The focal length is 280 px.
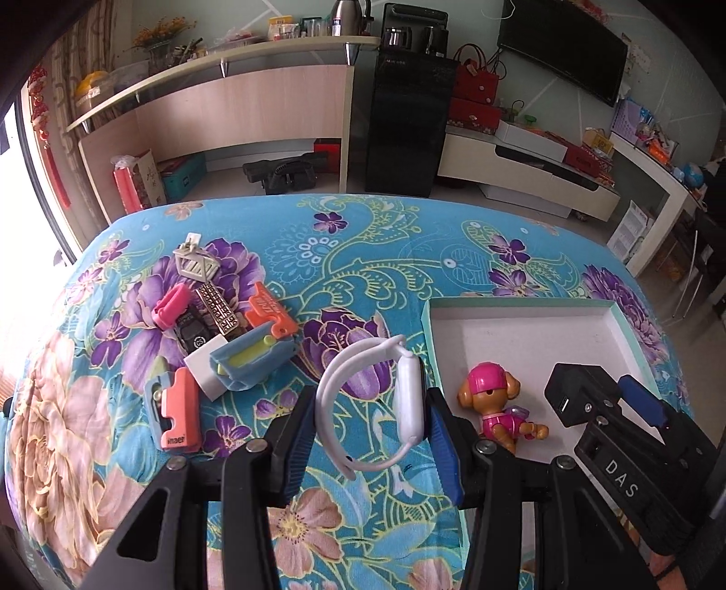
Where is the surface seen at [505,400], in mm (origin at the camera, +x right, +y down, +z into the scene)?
(105, 62, 189)

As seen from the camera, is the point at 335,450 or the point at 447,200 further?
the point at 447,200

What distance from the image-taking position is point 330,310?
0.887 ft

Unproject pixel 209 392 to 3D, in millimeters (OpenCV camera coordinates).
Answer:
(-127, 58, 192)

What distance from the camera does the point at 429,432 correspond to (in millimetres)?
104

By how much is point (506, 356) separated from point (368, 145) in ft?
3.799

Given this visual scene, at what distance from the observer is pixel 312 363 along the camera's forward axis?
23.4 centimetres

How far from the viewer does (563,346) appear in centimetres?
25.9

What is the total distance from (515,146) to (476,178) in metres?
0.295

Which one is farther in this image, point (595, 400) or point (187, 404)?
point (187, 404)

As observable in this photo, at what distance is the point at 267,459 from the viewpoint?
0.070 m

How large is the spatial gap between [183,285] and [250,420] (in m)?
0.150

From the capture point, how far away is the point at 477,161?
1.124m

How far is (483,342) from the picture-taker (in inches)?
10.10

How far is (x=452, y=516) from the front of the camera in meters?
0.161

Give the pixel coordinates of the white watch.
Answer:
[380, 403]

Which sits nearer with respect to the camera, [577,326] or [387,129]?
[577,326]

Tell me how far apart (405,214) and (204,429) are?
350 millimetres
